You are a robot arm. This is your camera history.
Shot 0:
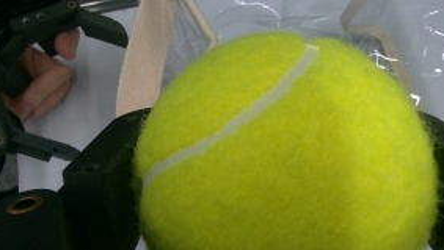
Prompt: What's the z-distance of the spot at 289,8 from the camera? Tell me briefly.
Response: Looks like 36.3 centimeters.

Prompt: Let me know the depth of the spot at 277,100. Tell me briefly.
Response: Roughly 6.4 centimeters.

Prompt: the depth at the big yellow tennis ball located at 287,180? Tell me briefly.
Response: Estimated at 5.9 centimeters.

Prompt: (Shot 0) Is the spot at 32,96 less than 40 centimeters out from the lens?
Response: yes

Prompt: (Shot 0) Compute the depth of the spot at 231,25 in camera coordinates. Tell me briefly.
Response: Approximately 35.8 centimeters.

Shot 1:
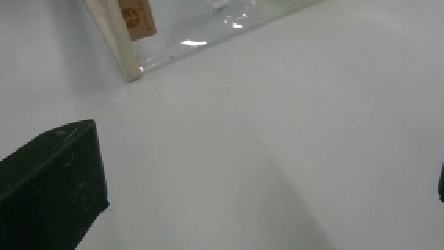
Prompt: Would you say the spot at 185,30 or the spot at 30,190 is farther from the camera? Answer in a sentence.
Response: The spot at 185,30 is further.

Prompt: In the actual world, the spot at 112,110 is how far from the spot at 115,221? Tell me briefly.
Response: 7.8 centimeters or so.

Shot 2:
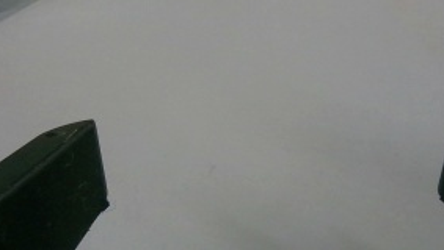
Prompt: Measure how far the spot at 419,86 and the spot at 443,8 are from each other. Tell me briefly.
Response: roughly 8.3 centimeters

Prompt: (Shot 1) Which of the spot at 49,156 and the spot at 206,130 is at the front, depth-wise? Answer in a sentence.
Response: It looks like the spot at 49,156 is nearer.

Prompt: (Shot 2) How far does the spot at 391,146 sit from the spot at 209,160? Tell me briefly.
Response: roughly 8.8 centimeters

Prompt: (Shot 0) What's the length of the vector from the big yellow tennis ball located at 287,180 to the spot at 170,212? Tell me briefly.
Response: ~2.4 centimeters

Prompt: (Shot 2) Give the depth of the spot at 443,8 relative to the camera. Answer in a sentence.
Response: It's about 21.8 centimeters away.

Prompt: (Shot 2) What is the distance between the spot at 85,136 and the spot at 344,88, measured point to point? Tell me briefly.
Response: About 14.6 centimeters, straight-line.

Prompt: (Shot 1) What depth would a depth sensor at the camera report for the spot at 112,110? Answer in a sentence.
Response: That's 22.6 centimeters.

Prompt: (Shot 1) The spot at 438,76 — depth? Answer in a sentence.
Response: It's 20.5 centimeters away.

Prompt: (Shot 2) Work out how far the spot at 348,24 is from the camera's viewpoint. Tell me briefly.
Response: Looks like 23.0 centimeters.

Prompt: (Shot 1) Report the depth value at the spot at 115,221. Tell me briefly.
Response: Around 17.9 centimeters.

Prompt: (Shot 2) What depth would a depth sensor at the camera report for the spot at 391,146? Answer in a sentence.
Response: The depth is 15.3 centimeters.

